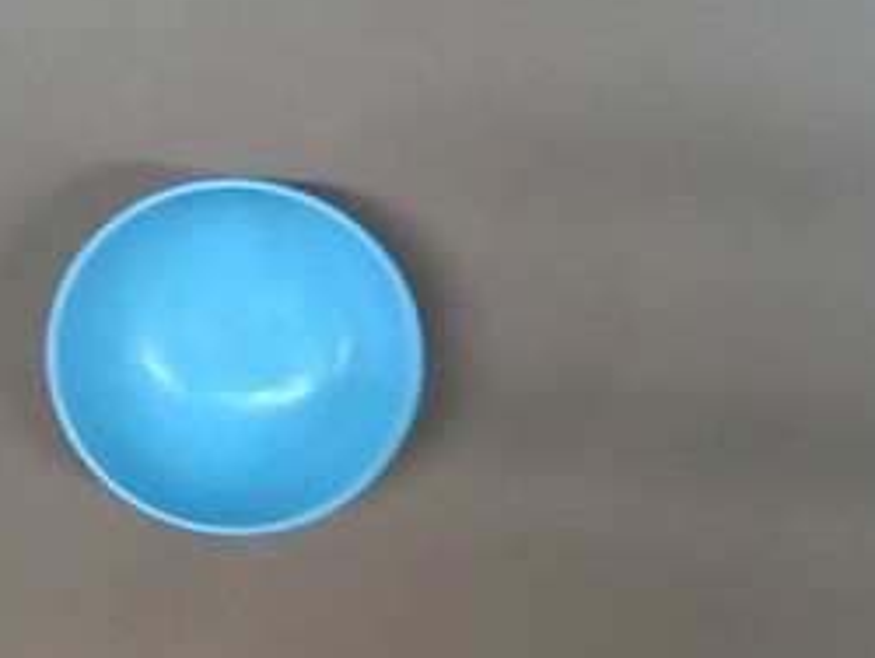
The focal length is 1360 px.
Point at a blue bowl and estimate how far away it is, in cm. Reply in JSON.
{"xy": [236, 355], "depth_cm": 54.1}
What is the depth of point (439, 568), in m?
0.572
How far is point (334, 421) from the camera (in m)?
0.529
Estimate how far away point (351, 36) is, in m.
0.508
